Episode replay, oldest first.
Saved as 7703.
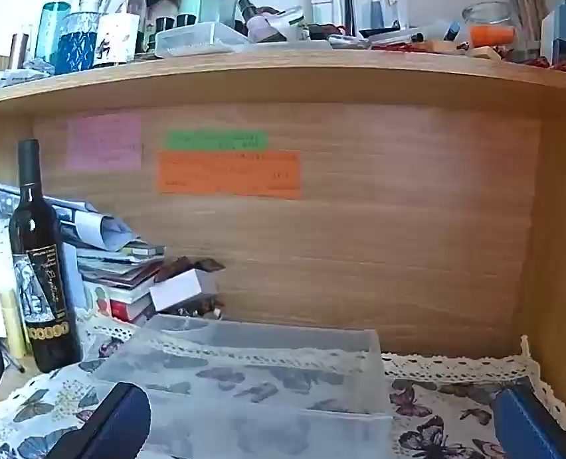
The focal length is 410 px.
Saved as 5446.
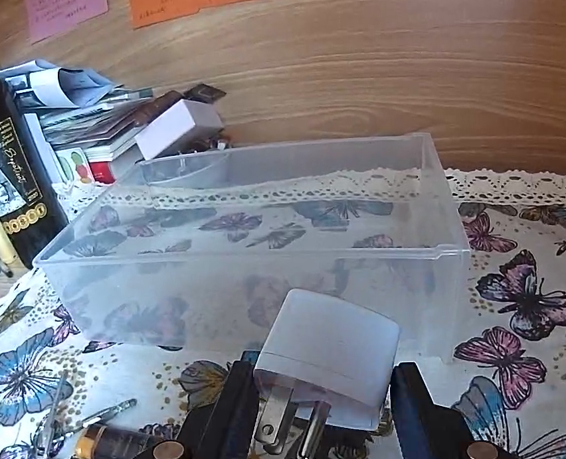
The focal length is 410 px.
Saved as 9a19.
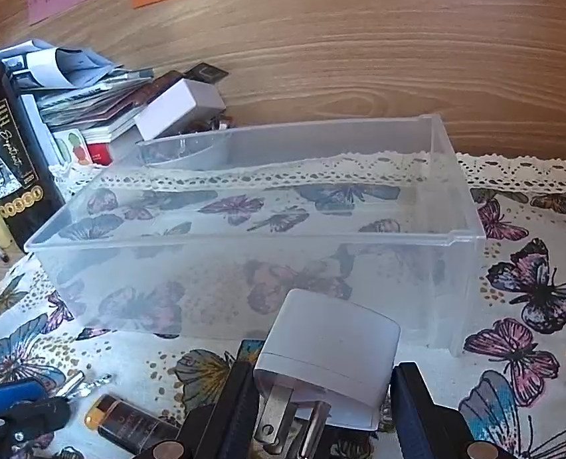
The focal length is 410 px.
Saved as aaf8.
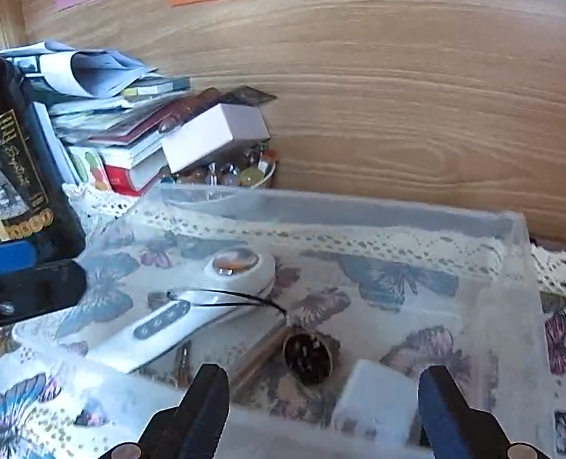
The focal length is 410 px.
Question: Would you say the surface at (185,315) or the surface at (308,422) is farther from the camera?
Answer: surface at (185,315)

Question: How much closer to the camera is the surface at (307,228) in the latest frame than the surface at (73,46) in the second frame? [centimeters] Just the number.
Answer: 14

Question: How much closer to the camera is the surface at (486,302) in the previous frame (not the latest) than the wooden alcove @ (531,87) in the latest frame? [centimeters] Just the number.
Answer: 5

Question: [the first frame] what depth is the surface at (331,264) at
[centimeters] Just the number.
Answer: 55

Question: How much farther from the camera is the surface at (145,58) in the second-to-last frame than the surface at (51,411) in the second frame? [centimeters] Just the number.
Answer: 23

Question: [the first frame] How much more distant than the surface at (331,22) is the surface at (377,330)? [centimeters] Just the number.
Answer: 9

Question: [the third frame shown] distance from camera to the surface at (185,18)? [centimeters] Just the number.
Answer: 41

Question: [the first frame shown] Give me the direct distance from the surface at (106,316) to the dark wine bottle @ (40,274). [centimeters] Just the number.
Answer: 11

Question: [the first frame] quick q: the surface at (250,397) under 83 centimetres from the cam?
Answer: Yes

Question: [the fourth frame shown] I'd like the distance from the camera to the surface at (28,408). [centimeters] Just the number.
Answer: 22

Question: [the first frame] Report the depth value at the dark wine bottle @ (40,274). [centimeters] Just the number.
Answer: 43

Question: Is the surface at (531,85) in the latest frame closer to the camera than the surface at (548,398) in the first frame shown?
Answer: Yes

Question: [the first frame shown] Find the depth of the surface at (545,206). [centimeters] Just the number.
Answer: 43

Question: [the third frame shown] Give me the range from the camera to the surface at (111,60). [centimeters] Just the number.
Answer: 45

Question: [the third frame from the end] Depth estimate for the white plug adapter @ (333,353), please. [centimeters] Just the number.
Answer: 10

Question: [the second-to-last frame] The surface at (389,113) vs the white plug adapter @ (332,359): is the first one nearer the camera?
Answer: No

